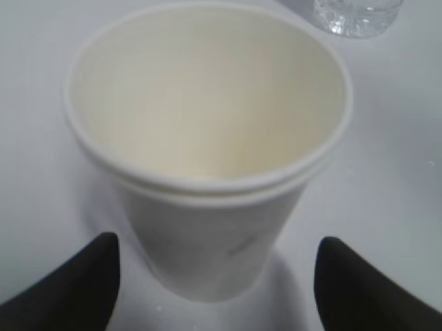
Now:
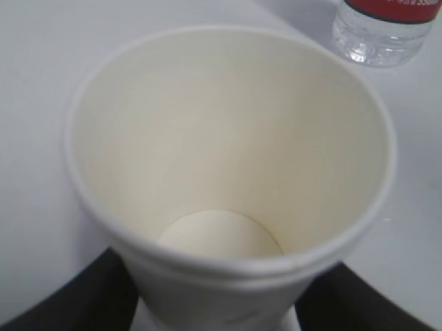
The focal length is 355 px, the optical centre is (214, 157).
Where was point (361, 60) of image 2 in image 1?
[340, 31]
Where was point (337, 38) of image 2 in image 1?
[317, 11]
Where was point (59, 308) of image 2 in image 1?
on the gripper
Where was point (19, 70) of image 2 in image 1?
[22, 48]
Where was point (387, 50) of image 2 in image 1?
[364, 21]
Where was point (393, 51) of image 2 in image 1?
[369, 22]
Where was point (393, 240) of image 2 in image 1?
[359, 186]
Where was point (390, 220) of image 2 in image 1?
[358, 170]
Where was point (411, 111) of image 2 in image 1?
[385, 76]
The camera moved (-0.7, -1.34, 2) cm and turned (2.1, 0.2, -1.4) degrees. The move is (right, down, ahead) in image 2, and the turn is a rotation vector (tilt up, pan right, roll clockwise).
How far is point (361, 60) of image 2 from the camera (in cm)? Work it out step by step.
In image 1: (340, 31)
Lens distortion: small
With the camera's turn undone = (340, 31) rotated by (-2.1, -0.2, 1.4) degrees = (340, 49)
Shift in x = 340 - 361 = -21 px
Pixels from centre = 340 - 214 = 126 px
Depth = (focal length × move right - pixels from centre × move ahead) / shift = (355 × (-0.7) - 126 × 2) / (-21) = (-248.5 - 252) / (-21) = -500.5 / (-21) = 23.8 cm
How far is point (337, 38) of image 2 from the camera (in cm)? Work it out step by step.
In image 1: (317, 11)
Lens distortion: small
With the camera's turn undone = (317, 11) rotated by (-2.1, -0.2, 1.4) degrees = (318, 29)
Shift in x = 318 - 337 = -19 px
Pixels from centre = 318 - 214 = 104 px
Depth = (focal length × move right - pixels from centre × move ahead) / shift = (355 × (-0.7) - 104 × 2) / (-19) = (-248.5 - 208) / (-19) = -456.5 / (-19) = 24.0 cm
